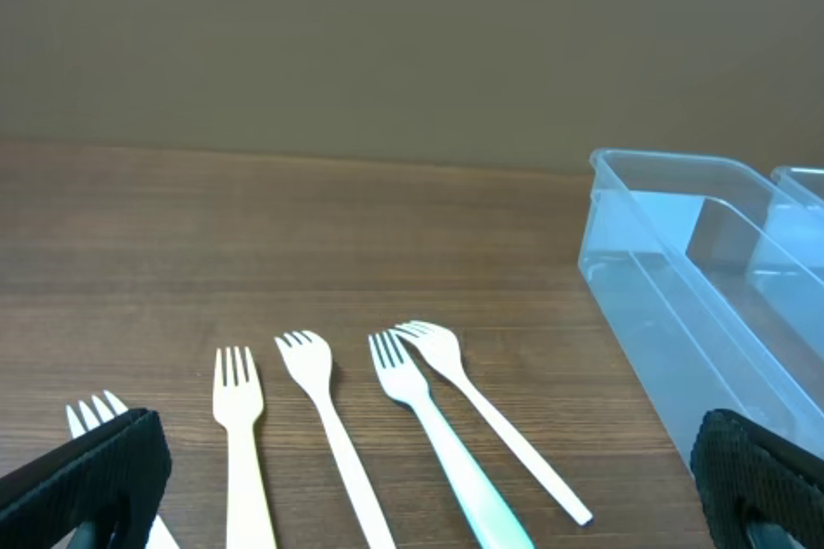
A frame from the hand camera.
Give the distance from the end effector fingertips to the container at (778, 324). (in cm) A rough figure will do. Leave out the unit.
43
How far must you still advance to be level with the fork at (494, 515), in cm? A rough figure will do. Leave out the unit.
11
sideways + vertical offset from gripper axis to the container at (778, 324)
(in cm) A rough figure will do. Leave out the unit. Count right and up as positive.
27, -18
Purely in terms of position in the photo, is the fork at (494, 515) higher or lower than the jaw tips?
lower
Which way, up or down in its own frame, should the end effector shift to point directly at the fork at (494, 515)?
down
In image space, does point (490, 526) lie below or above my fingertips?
below
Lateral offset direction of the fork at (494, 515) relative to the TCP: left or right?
right
